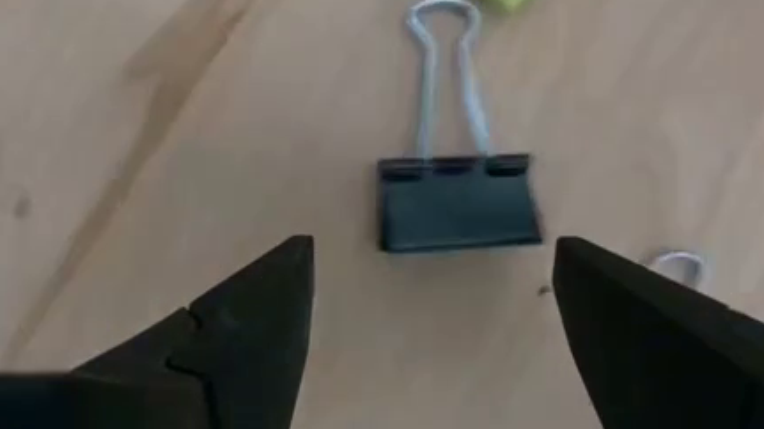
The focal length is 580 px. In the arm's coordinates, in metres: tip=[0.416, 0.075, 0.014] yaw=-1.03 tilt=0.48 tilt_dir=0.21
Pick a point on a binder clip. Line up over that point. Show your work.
Binder clip: pixel (456, 201)
Where the gripper would land: (416, 254)
Error right in the picture: about 0.009 m
Error up in the picture: about 0.012 m
Picture right, in the arm's axes = (cos(yaw), sin(yaw)) = (cos(-1.03), sin(-1.03)) = (0.515, -0.857)
Picture up, in the arm's axes = (-sin(yaw), cos(yaw)) = (0.857, 0.515)
Move = error right * picture right + error up * picture up = 0.009 * (0.515, -0.857) + 0.012 * (0.857, 0.515) = (0.015, -0.002) m
Target = tip + move = (0.416, 0.075) + (0.015, -0.002) = (0.431, 0.073) m
Length of the move = sqrt(0.015^2 + (-0.002)^2) = 0.015 m
Lined up before the move (within 0.02 m)? 0.015 < 0.02, so yes
